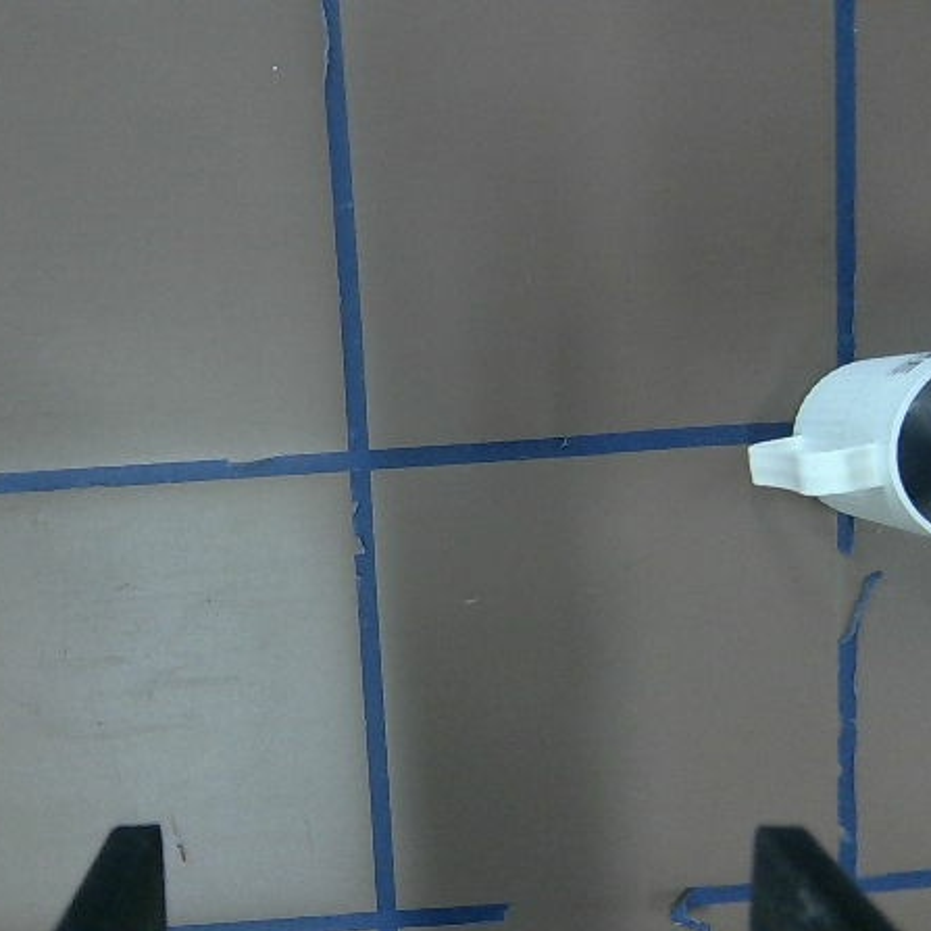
Tell me how the hand must move, in its own frame, to be at the cup. Report lengths in centimeters.
25 centimetres to the right; 5 centimetres up; 33 centimetres forward
